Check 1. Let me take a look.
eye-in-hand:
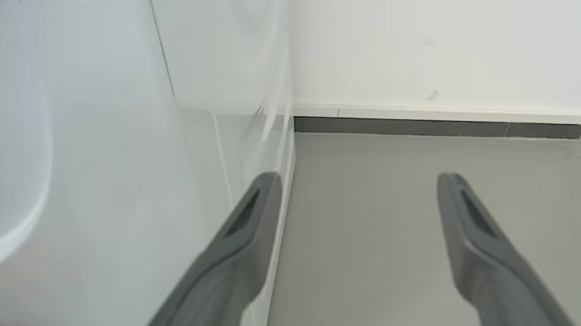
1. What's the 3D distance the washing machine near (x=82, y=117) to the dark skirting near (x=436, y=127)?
79.5 cm
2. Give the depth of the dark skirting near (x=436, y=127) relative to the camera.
88.9 cm
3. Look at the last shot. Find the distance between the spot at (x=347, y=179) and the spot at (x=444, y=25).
37.1 cm
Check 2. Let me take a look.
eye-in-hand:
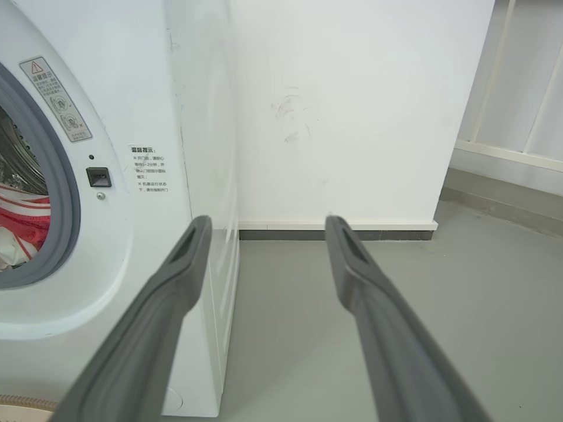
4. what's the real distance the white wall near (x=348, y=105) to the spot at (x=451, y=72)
29.9 cm
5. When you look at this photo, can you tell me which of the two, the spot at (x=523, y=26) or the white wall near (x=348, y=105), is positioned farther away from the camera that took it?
the spot at (x=523, y=26)
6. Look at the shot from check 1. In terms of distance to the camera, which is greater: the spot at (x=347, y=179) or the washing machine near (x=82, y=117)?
the spot at (x=347, y=179)
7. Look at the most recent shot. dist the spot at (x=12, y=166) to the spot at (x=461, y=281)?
123.4 cm
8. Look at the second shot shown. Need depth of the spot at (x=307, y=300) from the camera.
80.1 cm
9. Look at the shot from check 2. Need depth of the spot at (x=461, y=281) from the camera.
88.6 cm
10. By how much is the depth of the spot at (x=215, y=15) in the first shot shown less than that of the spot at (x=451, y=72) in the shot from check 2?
52.8 cm
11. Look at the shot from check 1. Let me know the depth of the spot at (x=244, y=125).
39.2 cm
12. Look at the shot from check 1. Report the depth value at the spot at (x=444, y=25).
75.8 cm
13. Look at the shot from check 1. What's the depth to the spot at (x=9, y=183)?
31.2 cm
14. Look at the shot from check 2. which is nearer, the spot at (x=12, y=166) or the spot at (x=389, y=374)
the spot at (x=389, y=374)
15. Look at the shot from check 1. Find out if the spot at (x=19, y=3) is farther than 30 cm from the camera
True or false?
false
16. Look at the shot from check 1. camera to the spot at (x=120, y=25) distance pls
20.5 cm
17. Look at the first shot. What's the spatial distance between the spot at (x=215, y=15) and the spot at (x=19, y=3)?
12.4 cm
